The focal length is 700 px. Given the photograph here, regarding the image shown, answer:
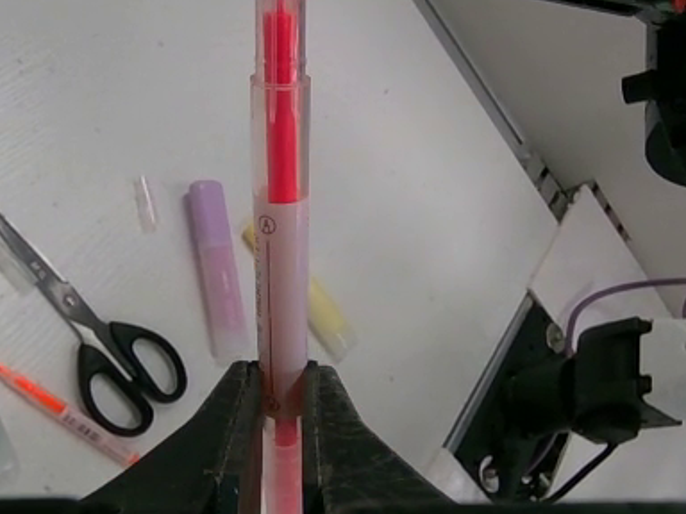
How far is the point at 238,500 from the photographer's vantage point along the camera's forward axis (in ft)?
0.26

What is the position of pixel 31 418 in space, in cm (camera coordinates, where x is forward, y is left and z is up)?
(36.6, 16.9, -8.7)

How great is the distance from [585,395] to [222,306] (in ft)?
0.95

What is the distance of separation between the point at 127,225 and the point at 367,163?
0.741ft

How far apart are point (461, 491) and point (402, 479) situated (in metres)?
0.51

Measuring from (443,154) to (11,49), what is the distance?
380mm

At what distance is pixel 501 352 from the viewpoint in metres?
0.64

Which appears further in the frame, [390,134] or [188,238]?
[390,134]

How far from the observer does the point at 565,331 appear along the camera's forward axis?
0.71 metres

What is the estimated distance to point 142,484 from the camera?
0.08 m

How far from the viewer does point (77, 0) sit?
452 mm

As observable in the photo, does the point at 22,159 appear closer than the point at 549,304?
Yes

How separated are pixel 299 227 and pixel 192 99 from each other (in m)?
0.39

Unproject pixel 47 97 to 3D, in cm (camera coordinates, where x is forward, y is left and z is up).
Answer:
(42.1, 17.9, 9.7)

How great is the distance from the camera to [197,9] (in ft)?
1.69

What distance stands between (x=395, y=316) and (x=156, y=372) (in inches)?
8.47

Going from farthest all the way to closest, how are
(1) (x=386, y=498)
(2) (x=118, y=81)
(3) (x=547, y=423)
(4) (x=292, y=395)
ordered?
(3) (x=547, y=423) > (2) (x=118, y=81) > (4) (x=292, y=395) > (1) (x=386, y=498)

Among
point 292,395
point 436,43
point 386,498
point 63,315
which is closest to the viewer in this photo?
point 386,498

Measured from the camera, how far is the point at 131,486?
0.262 ft

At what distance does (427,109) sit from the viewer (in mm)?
660

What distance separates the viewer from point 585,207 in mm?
792

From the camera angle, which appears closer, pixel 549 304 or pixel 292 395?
pixel 292 395

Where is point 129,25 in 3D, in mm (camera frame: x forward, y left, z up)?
(472, 144, 155)
